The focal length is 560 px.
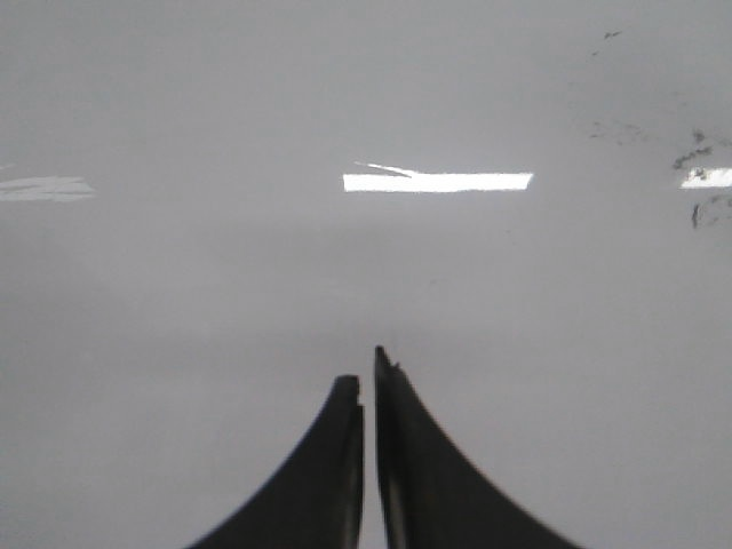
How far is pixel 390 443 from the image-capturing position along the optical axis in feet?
0.28

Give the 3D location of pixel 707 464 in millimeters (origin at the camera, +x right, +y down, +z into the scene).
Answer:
(212, 125, 350)

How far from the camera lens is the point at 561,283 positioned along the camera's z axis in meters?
0.34

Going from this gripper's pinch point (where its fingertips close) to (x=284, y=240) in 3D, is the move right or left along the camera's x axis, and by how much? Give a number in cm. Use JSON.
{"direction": "left", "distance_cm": 5.2}

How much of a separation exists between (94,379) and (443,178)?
0.26 meters

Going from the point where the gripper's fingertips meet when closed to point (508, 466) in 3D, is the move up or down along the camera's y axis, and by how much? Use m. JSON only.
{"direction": "down", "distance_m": 0.096}

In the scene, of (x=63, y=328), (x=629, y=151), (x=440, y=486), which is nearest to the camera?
(x=440, y=486)

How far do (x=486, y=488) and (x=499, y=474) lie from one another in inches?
12.24

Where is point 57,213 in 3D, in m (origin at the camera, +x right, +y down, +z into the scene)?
(-0.194, -0.030, 0.361)

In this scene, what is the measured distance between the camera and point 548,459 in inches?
13.91

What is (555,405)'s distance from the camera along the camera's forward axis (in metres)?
0.35

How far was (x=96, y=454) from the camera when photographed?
14.78 inches

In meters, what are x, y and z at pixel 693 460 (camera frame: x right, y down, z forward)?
(0.204, 0.123, 0.350)

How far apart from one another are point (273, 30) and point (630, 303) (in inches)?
10.63

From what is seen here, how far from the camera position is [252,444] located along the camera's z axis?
0.36m

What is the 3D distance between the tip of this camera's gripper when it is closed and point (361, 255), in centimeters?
23.4

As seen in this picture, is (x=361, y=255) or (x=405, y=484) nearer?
(x=405, y=484)

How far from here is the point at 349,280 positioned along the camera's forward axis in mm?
350

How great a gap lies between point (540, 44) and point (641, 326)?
179 millimetres

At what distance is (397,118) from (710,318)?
0.734 feet

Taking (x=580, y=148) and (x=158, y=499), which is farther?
(x=158, y=499)

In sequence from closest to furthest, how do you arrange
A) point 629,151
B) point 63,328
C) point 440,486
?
1. point 440,486
2. point 629,151
3. point 63,328

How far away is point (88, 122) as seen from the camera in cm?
35.2

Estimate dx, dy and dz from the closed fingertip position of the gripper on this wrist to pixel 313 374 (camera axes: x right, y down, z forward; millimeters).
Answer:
(-34, 40, 240)

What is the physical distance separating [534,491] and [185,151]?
11.95 inches

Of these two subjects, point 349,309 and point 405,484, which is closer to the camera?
point 405,484

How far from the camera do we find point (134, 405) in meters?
0.37
